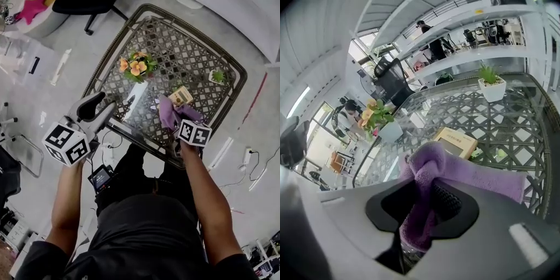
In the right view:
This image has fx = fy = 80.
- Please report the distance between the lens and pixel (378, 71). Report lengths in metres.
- around 0.883 metres
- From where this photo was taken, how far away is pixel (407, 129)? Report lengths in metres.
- around 0.315 metres
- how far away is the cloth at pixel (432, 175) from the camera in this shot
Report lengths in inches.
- around 3.4 inches
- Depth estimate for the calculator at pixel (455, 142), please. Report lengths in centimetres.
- around 13.8 centimetres
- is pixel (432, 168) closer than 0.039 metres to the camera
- no
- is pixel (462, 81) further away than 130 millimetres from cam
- yes
